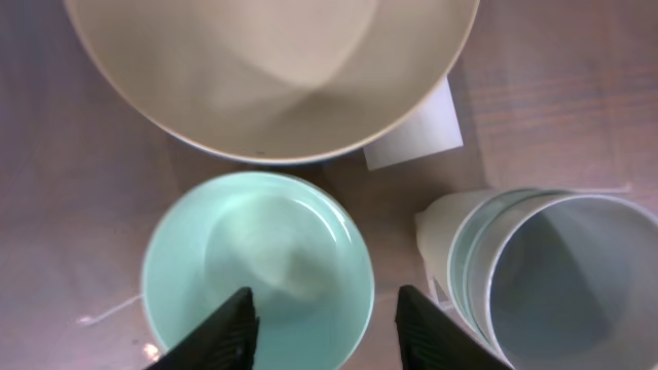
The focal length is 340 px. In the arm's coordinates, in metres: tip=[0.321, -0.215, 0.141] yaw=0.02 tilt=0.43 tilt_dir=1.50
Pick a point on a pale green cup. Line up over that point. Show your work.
Pale green cup: at (257, 232)
Going straight down, the gripper lands at: (320, 226)
Offset right in the image ≈ -0.046 m
Offset up in the image ≈ -0.005 m
Image right, in the arm's axes = (cos(yaw), sin(yaw)) = (cos(0.02), sin(0.02)) = (1.000, 0.020)
Image up, in the arm's axes = (-sin(yaw), cos(yaw)) = (-0.020, 1.000)
Move = offset right · image right + offset up · image up = -0.046 · (1.000, 0.020) + (-0.005) · (-0.020, 1.000) = (-0.046, -0.006) m
Goal = tip + move = (0.321, -0.215) + (-0.046, -0.006) = (0.275, -0.221) m
Length of the move = √((-0.046)² + (-0.006)²) = 0.046 m
Lined up already (within 0.02 m)? 0.046 ≥ 0.02, so no
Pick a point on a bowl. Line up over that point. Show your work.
Bowl: at (278, 81)
Going straight down, the gripper lands at: (320, 226)
Offset right in the image ≈ -0.028 m
Offset up in the image ≈ 0.096 m
Image right, in the arm's axes = (cos(yaw), sin(yaw)) = (cos(0.02), sin(0.02)) = (1.000, 0.020)
Image up, in the arm's axes = (-sin(yaw), cos(yaw)) = (-0.020, 1.000)
Move = offset right · image right + offset up · image up = -0.028 · (1.000, 0.020) + 0.096 · (-0.020, 1.000) = (-0.030, 0.095) m
Goal = tip + move = (0.321, -0.215) + (-0.030, 0.095) = (0.291, -0.120) m
Length of the move = √((-0.030)² + 0.095²) = 0.100 m
Lined up already (within 0.02 m)? 0.100 ≥ 0.02, so no
